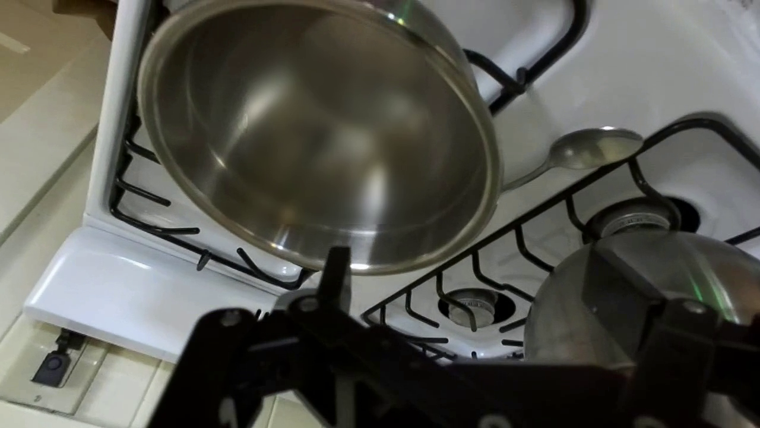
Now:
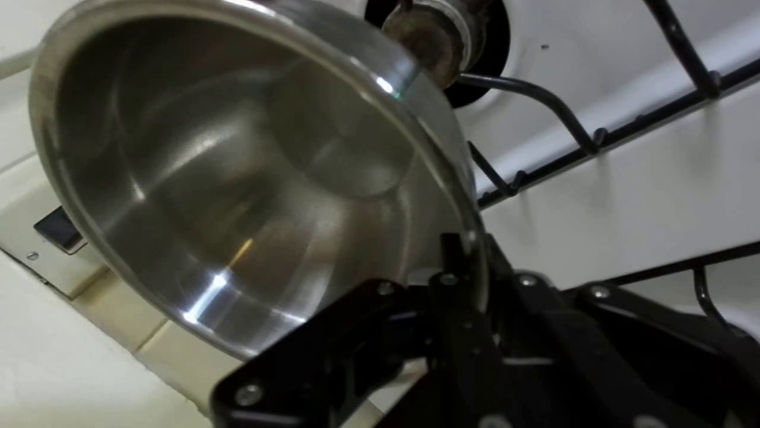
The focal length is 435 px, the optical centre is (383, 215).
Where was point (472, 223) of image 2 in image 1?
moved
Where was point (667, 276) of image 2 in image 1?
[427, 280]
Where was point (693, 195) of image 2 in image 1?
hidden
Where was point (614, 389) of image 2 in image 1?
on the gripper
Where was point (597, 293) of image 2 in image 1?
on the gripper
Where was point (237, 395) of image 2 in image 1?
on the gripper
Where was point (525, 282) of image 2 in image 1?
on the gripper
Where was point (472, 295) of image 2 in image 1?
on the gripper
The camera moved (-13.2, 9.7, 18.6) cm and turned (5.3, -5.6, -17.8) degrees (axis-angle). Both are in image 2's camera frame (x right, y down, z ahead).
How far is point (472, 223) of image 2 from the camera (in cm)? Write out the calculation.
Match in image 1: it moved, so can't triangulate
Depth by eye ≈ 13.0 cm
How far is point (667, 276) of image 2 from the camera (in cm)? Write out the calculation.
Match in image 1: (427, 280)
Lens distortion: small
With the camera's turn undone = (427, 280) rotated by (-5.3, 5.6, 17.8) degrees = (442, 340)
Shift in x = 442 − 667 = -225 px
Pixels from centre = 442 − 383 = 59 px
Depth = (focal length × move right − pixels from centre × move ahead) ÷ shift = (435 × (-13.2) − 59 × 18.6) ÷ (-225) = (-5742 − 1097.4) ÷ (-225) = -6839.4 ÷ (-225) = 30.4 cm
